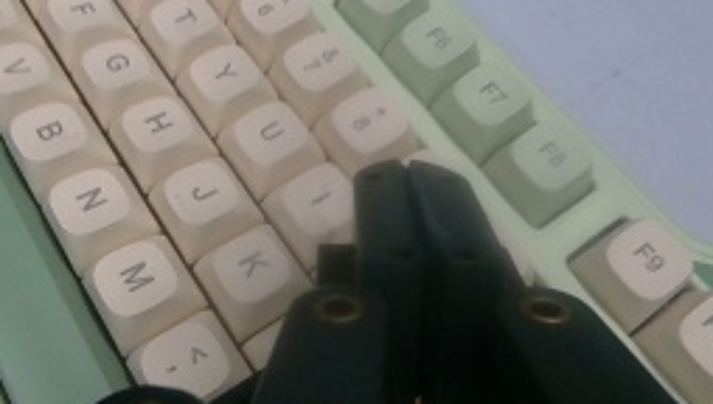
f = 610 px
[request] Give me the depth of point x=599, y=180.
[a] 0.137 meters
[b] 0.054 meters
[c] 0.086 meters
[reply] [a]
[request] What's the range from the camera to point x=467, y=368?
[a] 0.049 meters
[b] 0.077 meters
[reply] [b]
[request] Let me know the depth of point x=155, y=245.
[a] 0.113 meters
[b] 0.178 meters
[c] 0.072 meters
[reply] [a]
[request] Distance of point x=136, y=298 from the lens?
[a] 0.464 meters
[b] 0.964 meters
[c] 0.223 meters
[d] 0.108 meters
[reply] [d]
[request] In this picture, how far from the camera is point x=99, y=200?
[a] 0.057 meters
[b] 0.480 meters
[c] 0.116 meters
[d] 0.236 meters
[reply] [c]
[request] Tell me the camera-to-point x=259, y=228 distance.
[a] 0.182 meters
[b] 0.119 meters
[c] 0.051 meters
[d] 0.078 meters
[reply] [b]
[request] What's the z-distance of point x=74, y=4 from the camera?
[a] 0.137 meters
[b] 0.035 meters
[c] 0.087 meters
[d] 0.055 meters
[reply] [a]
